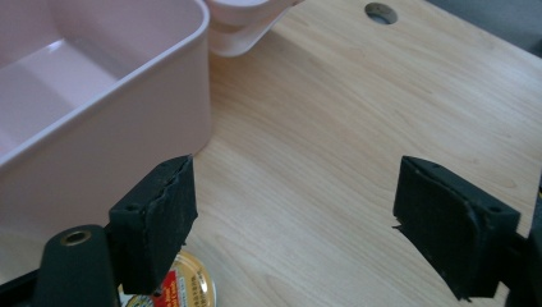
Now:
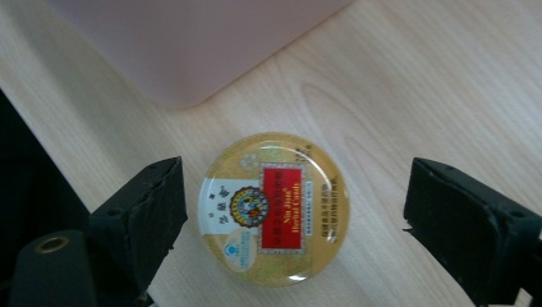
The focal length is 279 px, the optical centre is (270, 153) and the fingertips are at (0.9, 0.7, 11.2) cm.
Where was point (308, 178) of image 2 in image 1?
[181, 275]
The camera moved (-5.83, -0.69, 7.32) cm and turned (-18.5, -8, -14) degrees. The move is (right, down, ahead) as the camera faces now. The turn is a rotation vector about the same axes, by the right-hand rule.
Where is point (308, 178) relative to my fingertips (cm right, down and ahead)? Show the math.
Match in image 1: (181, 275)
Lens distortion: small
Without the rotation = (181, 275) rotated by (18.5, 8, 14) degrees = (213, 159)
Parallax in x = 213 - 308 = -95 px
Pixels from centre = 213 - 270 = -57 px
Depth = (focal length * move right - pixels from centre * move ahead) / parallax = (279 * (-5.83) - (-57) * 7.32) / (-95) = (-1626.57 - (-417.24)) / (-95) = -1209.33 / (-95) = 12.7 cm
Right of the camera = (x - centre x) * depth / focal length = (308 - 270) * 12.7 / 279 = 1.7 cm
Down from the camera = (y - centre y) * depth / focal length = (178 - 153) * 12.7 / 279 = 1.1 cm
Offset = (right, down, depth) - fingertips = (1.7, 1.1, 12.7) - (0.9, 0.7, 11.2) = (0.8, 0.4, 1.5) cm
Between the fingers? maybe
